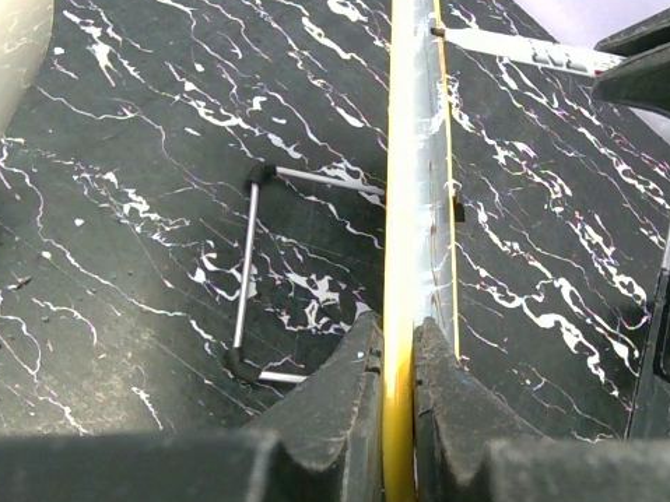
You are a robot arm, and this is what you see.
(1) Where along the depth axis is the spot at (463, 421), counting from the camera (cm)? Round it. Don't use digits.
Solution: eight centimetres
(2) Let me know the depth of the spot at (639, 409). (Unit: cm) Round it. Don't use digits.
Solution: forty-nine centimetres
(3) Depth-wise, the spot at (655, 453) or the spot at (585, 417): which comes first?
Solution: the spot at (655, 453)
